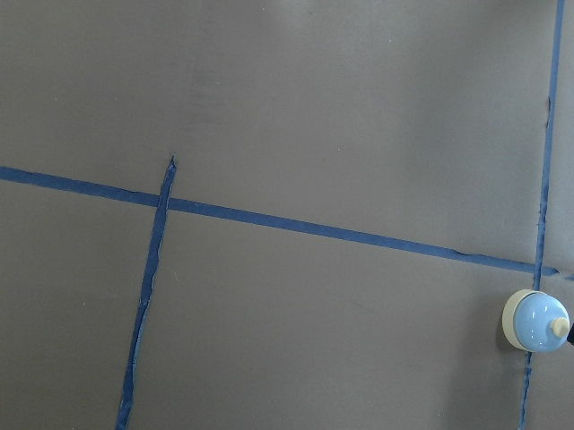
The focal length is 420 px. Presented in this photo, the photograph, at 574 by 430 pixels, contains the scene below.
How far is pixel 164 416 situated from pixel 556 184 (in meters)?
0.471

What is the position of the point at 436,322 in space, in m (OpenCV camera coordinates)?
(0.148, 0.105, 0.416)

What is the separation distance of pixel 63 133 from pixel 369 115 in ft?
0.890

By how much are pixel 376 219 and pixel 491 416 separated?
0.239 meters

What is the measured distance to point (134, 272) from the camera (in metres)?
0.337

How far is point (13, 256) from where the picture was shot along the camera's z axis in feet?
1.031

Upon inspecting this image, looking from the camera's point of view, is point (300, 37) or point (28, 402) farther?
point (300, 37)

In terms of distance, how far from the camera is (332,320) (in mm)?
384

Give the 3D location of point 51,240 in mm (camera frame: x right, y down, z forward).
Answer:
(-182, 18, 322)

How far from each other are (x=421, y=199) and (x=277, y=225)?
153 millimetres

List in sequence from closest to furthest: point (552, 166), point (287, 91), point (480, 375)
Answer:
point (287, 91), point (480, 375), point (552, 166)

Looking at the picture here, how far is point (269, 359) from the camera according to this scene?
14.38 inches

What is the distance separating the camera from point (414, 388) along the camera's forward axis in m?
0.405

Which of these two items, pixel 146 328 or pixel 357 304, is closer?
pixel 146 328

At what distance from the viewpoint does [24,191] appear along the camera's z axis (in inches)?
12.53

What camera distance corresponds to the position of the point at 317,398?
1.233 ft

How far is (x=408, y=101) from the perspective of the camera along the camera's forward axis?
421 mm

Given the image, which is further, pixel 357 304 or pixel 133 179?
pixel 357 304

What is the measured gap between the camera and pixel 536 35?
47.6 centimetres

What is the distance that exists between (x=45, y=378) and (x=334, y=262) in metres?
0.252

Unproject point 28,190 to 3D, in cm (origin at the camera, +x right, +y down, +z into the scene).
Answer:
(-19.9, -2.1, 31.9)

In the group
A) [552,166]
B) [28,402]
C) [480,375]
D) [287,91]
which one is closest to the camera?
[28,402]

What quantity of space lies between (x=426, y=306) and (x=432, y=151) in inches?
6.18
